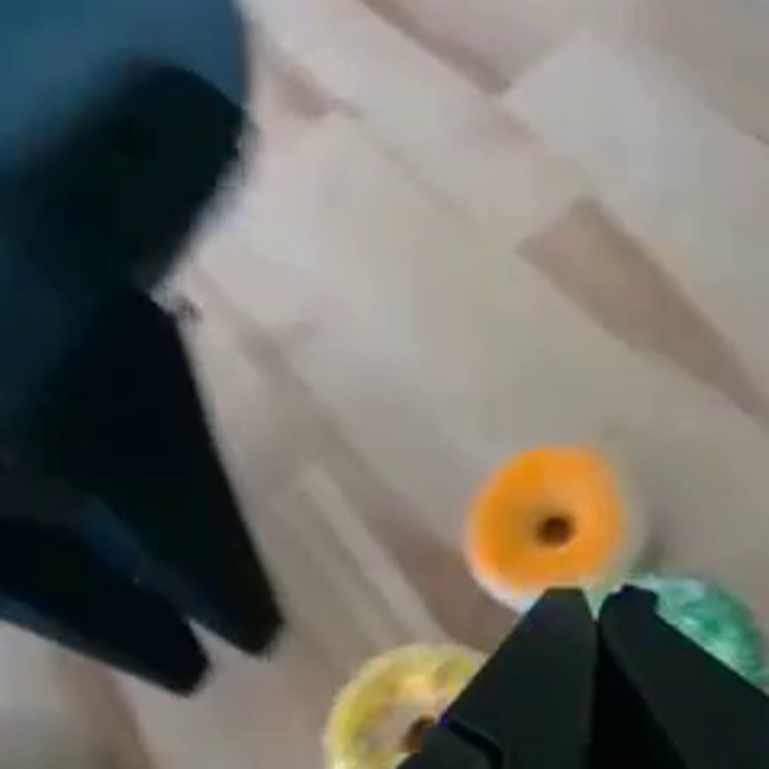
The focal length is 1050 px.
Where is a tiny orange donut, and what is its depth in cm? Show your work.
Pixel: (551, 538)
Edges: (468, 545), (633, 502)
Apparent span = √((633 - 468)² + (545 - 502)²) = 171 px
Real span ≈ 4.5 cm
Distance from the camera = focal length × real span / apparent span = 1050 × 4.5 / 171 = 27.6 cm
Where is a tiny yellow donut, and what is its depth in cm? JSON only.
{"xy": [394, 699], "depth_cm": 26.2}
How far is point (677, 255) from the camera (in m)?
0.327
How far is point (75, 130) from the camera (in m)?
0.167
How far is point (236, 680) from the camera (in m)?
0.300
